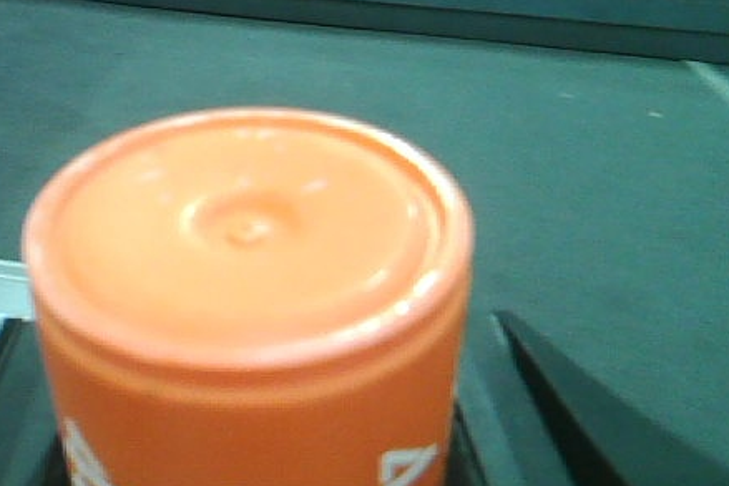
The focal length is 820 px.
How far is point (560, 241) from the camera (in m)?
0.68
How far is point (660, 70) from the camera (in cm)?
105.8
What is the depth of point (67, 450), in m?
0.09
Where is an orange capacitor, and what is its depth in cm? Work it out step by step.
Pixel: (248, 306)
Edge pixels: (40, 339), (460, 339)
Size in pixels = 460 − 40 = 420 px
Real size ≈ 4.2 cm
Distance = focal length × real size ÷ size in pixels = 820 × 4.2 ÷ 420 = 8.2 cm
